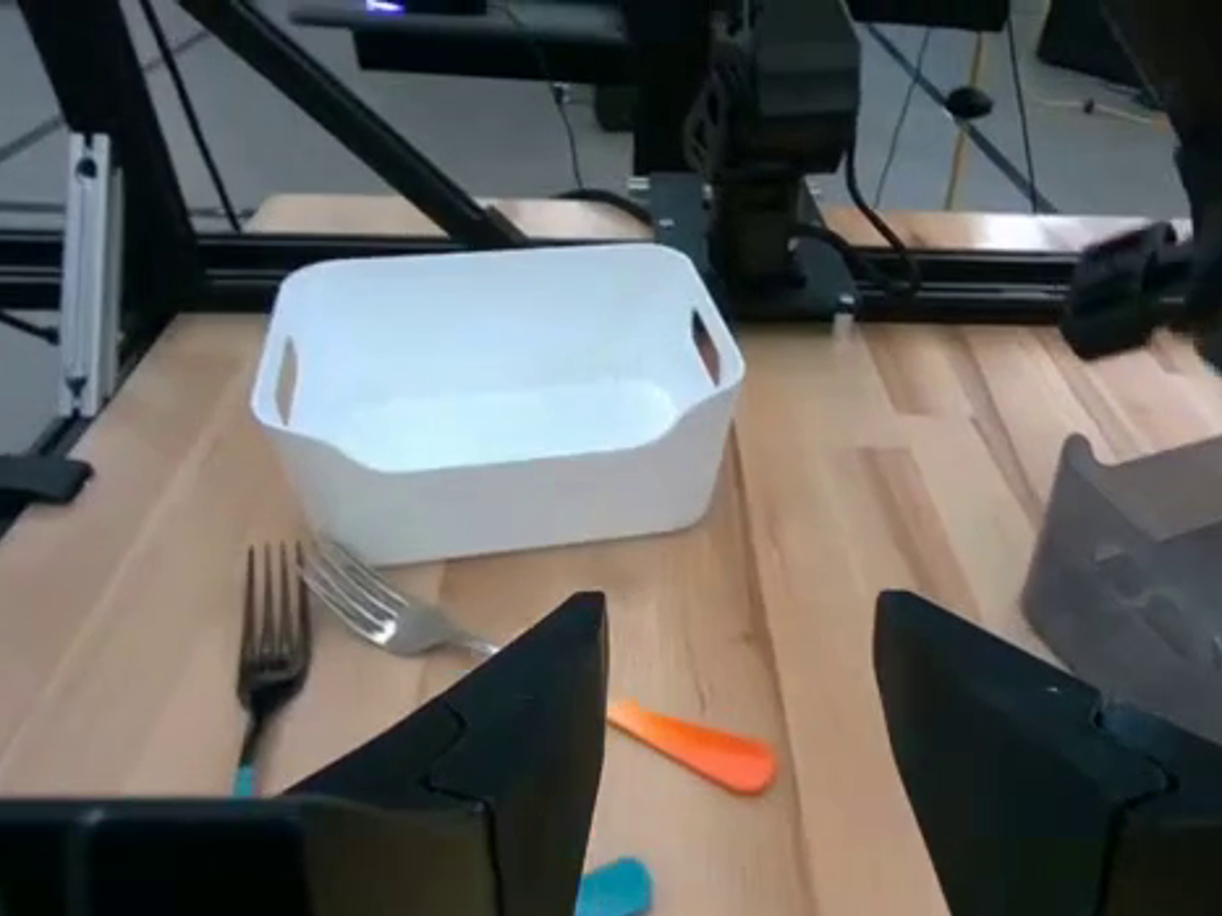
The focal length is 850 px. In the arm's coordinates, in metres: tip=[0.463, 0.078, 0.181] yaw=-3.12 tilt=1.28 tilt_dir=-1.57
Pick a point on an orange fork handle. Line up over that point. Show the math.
Orange fork handle: at (681, 741)
Where the gripper would land: below the image
Gap right in the image ≈ 0.000 m
Gap up in the image ≈ 0.109 m
Image right, in the arm's axes = (cos(yaw), sin(yaw)) = (cos(-3.12), sin(-3.12)) = (-1.000, -0.022)
Image up, in the arm's axes = (-sin(yaw), cos(yaw)) = (0.022, -1.000)
Move = gap right × image right + gap up × image up = 0.000 × (-1.000, -0.022) + 0.109 × (0.022, -1.000) = (0.002, -0.109) m
Goal = tip + move = (0.463, 0.078) + (0.002, -0.109) = (0.465, -0.031) m
Distance to move = √(0.002² + (-0.109)²) = 0.109 m
Lined up before the move (within 0.02 m)? 0.109 ≥ 0.02, so no
